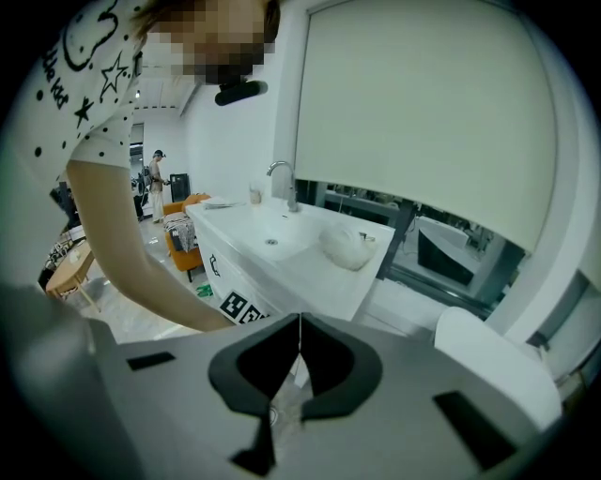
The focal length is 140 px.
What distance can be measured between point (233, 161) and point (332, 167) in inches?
37.25

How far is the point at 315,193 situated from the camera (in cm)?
127.1

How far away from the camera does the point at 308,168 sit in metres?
0.902

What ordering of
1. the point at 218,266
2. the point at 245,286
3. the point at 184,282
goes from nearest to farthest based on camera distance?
the point at 245,286
the point at 218,266
the point at 184,282

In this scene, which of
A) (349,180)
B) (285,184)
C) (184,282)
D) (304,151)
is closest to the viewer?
(349,180)

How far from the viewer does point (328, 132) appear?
0.735 meters

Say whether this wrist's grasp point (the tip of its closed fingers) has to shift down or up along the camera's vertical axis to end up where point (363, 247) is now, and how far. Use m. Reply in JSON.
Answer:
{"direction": "up", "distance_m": 0.036}

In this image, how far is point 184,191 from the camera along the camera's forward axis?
2642mm

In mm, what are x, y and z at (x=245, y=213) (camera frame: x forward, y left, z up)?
(842, 353, 170)

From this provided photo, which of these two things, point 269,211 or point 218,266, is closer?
point 218,266

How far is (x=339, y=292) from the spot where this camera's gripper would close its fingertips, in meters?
0.186

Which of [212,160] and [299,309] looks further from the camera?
[212,160]

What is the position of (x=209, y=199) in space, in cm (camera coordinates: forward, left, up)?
(76.6, 56.7, 25.4)

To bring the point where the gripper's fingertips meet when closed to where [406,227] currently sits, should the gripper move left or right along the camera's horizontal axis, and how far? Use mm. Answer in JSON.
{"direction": "right", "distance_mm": 565}

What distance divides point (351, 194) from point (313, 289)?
1.322m

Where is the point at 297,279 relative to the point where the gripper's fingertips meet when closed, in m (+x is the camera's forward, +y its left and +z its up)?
(0.190, 0.004, -0.031)

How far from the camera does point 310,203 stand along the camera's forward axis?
1275 mm

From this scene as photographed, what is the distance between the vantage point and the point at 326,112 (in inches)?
27.27

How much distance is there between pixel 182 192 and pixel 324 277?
12.509ft

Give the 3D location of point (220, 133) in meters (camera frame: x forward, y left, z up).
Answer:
(1.204, 0.893, 1.164)

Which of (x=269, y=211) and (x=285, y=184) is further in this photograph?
(x=285, y=184)

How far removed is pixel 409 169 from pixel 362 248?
21.25 inches

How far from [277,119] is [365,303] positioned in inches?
47.70

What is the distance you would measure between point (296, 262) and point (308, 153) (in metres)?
0.818

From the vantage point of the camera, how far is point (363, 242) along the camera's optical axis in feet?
1.213

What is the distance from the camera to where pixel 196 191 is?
2278 mm

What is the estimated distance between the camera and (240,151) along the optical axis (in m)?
1.038
